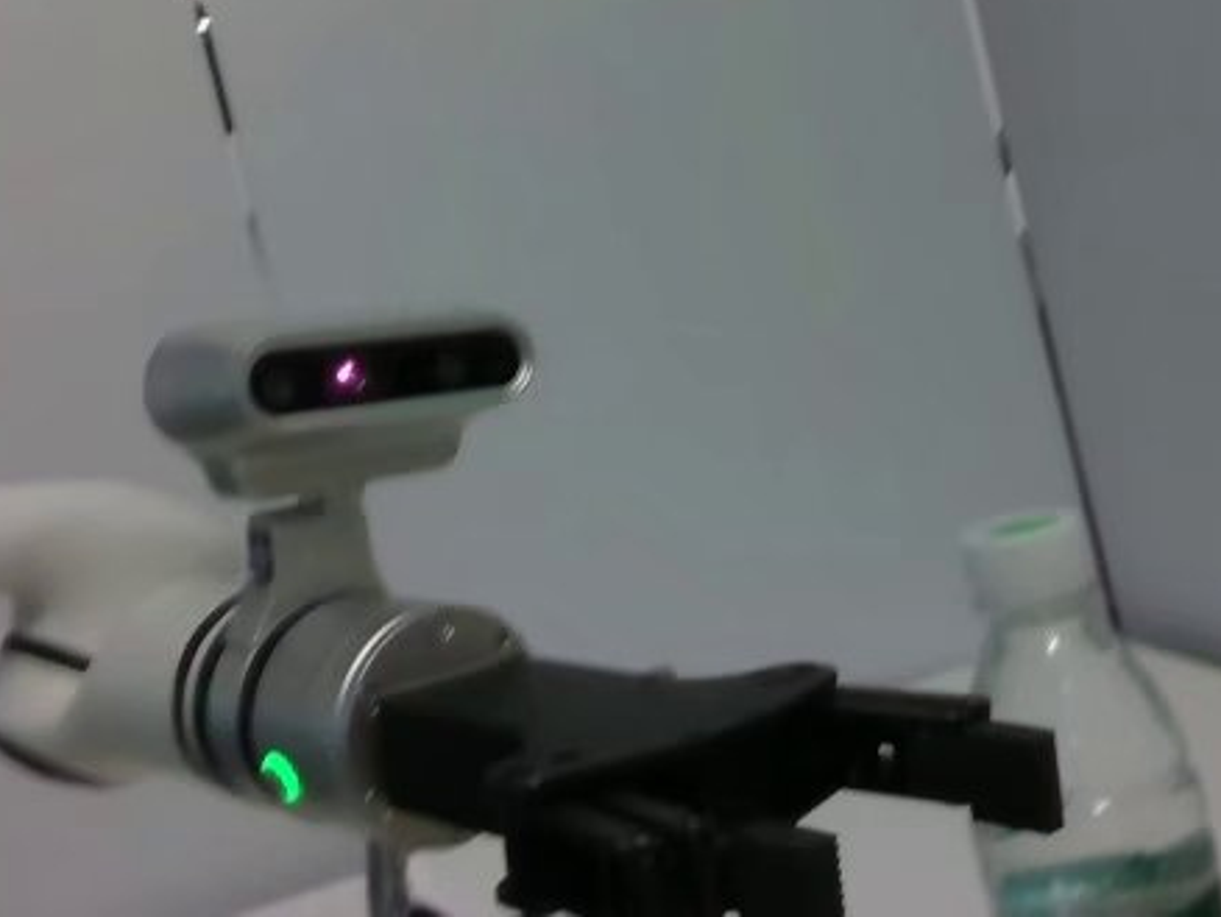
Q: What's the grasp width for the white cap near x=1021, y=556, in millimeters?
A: Around 31 millimeters across.
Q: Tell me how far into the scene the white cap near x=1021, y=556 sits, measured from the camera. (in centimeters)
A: The depth is 41.7 centimeters.
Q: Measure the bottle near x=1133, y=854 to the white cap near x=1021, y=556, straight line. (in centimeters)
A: roughly 7.5 centimeters
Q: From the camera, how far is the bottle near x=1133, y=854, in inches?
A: 16.2 inches or so.
